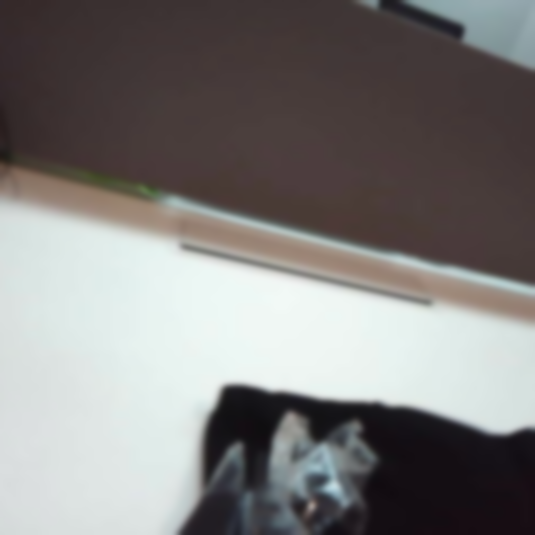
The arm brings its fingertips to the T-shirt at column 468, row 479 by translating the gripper one hundred forty-five millimetres right, two hundred seventy-two millimetres down and two hundred sixteen millimetres forward.
